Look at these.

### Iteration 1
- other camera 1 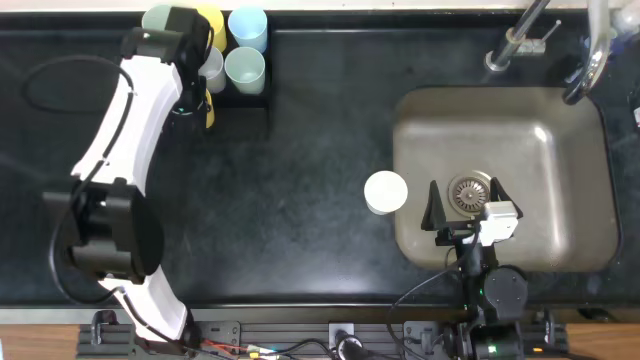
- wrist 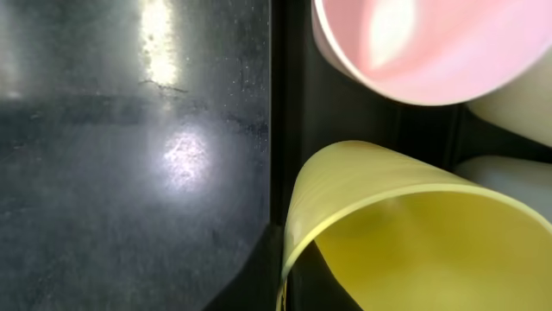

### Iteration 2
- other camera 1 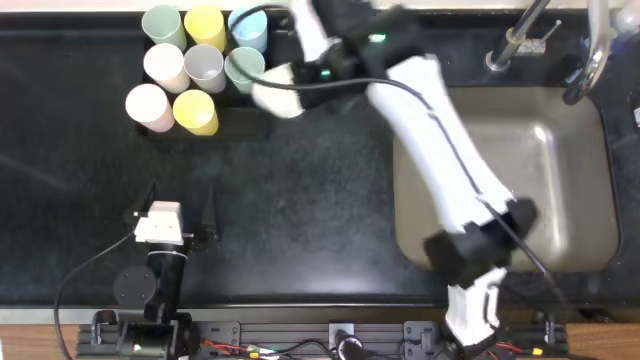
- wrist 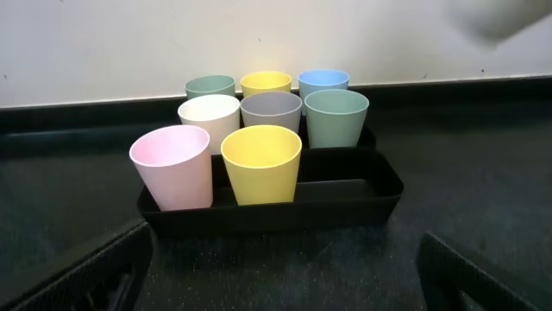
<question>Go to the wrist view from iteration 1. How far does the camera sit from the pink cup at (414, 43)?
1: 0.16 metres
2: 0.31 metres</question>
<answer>1</answer>
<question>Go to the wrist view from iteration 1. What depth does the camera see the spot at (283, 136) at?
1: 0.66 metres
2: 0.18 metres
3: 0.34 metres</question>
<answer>2</answer>
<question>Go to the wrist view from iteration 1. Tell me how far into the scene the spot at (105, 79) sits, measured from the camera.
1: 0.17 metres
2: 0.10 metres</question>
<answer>1</answer>
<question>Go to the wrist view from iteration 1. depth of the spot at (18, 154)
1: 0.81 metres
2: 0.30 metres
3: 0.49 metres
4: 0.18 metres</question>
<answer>4</answer>
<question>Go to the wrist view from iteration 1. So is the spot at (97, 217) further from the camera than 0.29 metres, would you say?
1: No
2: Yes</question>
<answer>1</answer>
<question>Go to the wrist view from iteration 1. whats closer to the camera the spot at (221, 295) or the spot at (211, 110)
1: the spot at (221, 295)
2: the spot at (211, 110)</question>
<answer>1</answer>
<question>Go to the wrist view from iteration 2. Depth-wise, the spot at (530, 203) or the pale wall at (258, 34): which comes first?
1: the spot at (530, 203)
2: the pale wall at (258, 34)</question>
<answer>1</answer>
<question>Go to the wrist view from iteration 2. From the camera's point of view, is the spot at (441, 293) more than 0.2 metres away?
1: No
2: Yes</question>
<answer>1</answer>
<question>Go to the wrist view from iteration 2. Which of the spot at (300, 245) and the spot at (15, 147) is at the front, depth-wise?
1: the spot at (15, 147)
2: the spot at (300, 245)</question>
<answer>2</answer>
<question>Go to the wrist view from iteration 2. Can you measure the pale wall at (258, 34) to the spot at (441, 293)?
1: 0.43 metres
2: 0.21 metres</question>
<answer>1</answer>
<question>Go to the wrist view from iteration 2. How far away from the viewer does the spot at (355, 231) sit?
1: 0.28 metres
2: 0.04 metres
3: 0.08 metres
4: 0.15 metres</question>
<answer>1</answer>
